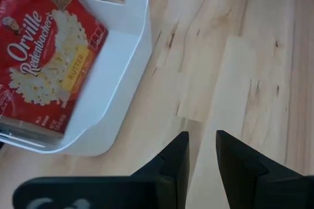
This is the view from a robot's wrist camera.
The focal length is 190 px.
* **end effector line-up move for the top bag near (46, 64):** Left by 16 cm, up by 3 cm
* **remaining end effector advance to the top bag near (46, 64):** 11 cm
